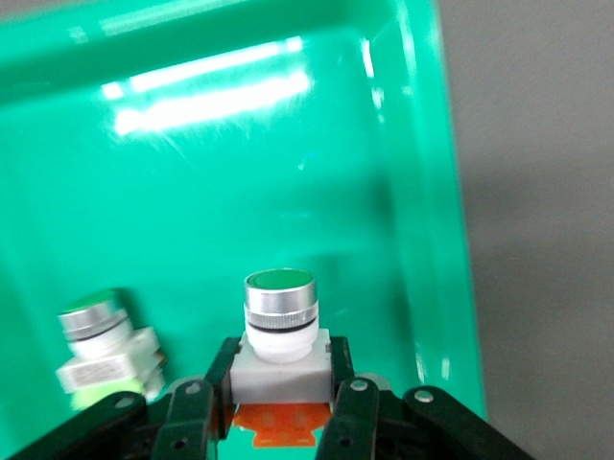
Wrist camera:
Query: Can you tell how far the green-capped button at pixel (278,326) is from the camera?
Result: 12.7 centimeters.
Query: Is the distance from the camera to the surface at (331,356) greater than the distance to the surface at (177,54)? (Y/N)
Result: N.
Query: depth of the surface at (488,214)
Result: 19.3 centimeters.
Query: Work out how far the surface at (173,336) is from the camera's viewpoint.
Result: 21.5 centimeters.
